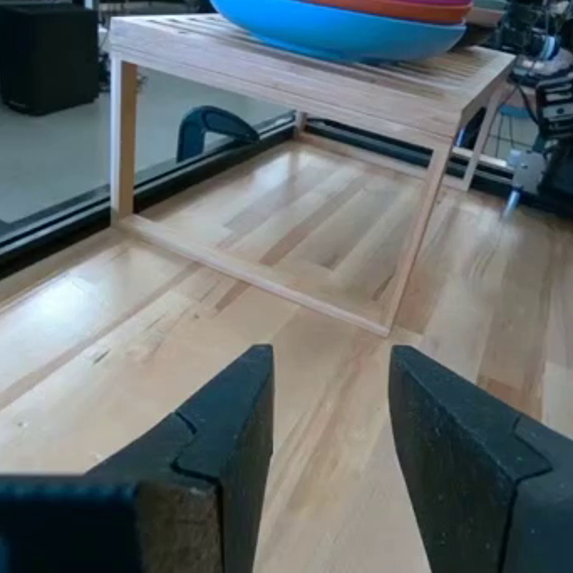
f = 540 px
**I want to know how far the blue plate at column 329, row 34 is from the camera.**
13.2 inches

